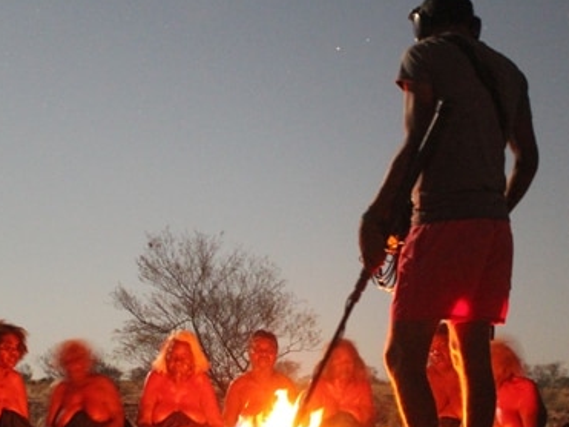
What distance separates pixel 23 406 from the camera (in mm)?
8306

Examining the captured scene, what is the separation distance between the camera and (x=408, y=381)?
172 inches

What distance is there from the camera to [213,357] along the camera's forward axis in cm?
1888

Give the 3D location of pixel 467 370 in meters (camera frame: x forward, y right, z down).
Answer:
(4.51, 0.72, 0.62)

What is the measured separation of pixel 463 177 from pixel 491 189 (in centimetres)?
13

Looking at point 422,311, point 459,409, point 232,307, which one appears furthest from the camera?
point 232,307

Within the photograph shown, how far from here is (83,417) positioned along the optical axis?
8778 millimetres

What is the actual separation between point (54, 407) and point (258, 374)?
5.50 ft

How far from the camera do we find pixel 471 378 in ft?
14.8

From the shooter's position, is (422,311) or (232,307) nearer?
(422,311)

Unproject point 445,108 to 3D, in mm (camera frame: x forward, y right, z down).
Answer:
(4433, 626, -410)

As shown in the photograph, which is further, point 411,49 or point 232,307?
point 232,307

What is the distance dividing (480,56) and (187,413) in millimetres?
4996

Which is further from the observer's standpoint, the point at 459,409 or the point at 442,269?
the point at 459,409

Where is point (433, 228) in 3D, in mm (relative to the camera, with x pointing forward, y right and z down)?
(4419, 576, 56)

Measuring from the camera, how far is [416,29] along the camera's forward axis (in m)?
4.88

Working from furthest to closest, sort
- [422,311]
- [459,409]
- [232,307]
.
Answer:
[232,307]
[459,409]
[422,311]

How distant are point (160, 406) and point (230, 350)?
1022 centimetres

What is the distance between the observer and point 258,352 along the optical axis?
9.25 m

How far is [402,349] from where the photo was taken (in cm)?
437

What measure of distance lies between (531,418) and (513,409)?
0.49 ft

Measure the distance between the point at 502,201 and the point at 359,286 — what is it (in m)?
0.66

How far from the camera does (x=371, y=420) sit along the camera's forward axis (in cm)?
939
